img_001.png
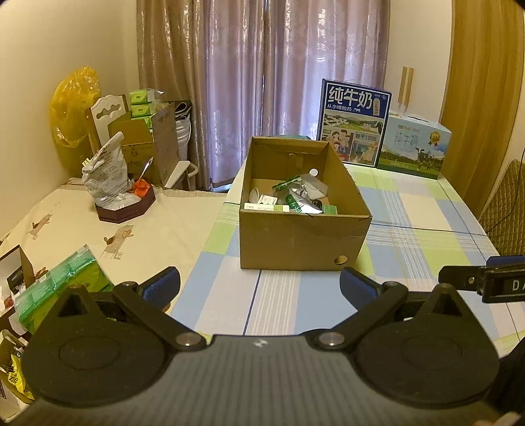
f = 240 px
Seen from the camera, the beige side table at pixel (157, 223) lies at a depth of 93.9 centimeters.
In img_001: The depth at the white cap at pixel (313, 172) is 67.2 centimeters.
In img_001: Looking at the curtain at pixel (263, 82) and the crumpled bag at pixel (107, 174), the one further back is the curtain.
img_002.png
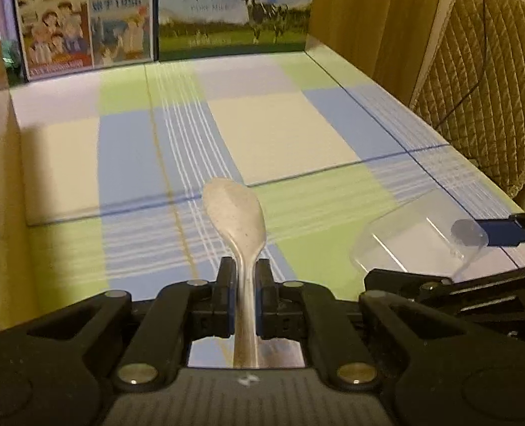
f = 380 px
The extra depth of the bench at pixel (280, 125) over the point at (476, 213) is 7.9 centimeters.
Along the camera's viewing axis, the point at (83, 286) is 26.7 centimeters out.
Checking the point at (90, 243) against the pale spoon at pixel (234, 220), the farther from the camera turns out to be the point at (90, 243).
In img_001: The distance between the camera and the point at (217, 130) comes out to 176.2 centimeters.
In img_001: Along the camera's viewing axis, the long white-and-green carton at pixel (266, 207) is 37.7 centimeters out.
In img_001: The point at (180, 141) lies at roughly 153.3 centimeters from the camera.
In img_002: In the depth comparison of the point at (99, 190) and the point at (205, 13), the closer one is the point at (99, 190).
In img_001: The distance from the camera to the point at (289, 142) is 62.1 centimeters.
